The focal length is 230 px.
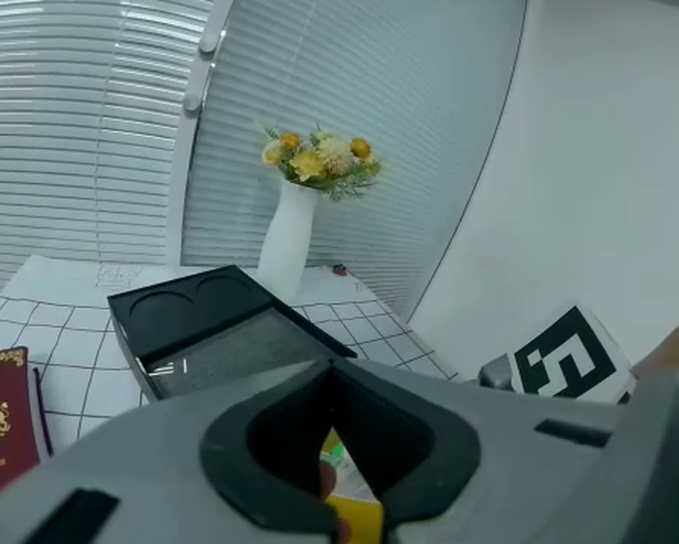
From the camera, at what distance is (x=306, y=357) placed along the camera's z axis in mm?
281

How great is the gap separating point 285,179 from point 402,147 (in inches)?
17.21

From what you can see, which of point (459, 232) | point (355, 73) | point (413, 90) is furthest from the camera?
point (459, 232)

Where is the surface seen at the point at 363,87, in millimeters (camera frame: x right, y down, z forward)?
(63, -447, 459)

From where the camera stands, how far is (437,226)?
93.3 centimetres

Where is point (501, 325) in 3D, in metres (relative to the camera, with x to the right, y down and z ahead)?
(0.701, 0.241, 0.888)

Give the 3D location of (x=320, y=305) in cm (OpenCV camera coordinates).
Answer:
(-4.1, 7.3, 49.7)

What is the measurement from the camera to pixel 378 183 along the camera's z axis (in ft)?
2.122

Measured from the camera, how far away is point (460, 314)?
1040 mm

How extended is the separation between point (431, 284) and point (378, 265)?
0.459 meters

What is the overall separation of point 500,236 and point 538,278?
9.15 inches

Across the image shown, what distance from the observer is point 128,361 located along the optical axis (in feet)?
0.694

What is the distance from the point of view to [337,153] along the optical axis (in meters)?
0.340

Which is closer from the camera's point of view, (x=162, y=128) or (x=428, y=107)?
(x=162, y=128)

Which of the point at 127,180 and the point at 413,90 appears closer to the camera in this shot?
the point at 127,180

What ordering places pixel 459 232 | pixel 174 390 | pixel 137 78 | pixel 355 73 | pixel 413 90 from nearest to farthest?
pixel 174 390 < pixel 137 78 < pixel 355 73 < pixel 413 90 < pixel 459 232

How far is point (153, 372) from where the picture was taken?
0.587 ft

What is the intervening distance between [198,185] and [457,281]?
1093 mm

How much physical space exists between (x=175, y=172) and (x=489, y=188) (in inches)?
44.78

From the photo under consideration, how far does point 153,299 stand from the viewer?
0.240 meters

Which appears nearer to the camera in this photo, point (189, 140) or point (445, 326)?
point (189, 140)

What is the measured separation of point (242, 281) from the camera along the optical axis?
347 mm

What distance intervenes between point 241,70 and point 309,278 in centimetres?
49.2
